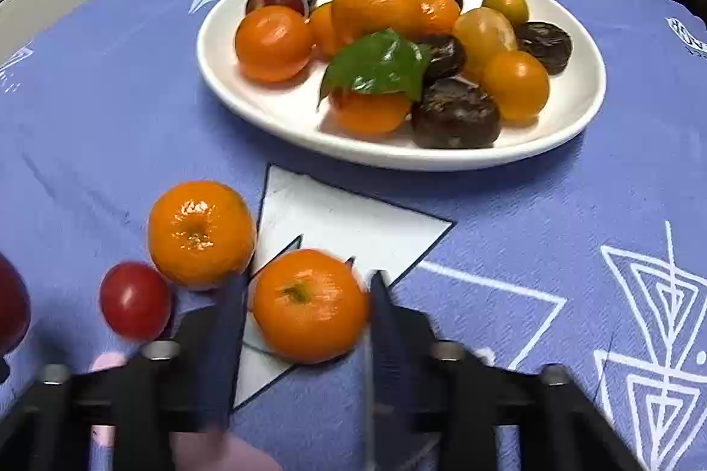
If I put my fingers on the right side of the small orange mandarin seen at (310, 305), from the camera's view, are they between the small orange mandarin seen at (310, 305) and the small round red fruit seen at (135, 299)?
no
Suppose the lens faces north horizontally: is the small round red fruit seen at (135, 299) more to the west or east of the image centre?
west
Rotating the image by a half turn, which half holds the white oval ceramic plate seen at (569, 126), left or right?
left
If the image were cropped to keep only x >= width / 2, would the part of the white oval ceramic plate seen at (569, 126) be cut out?
no
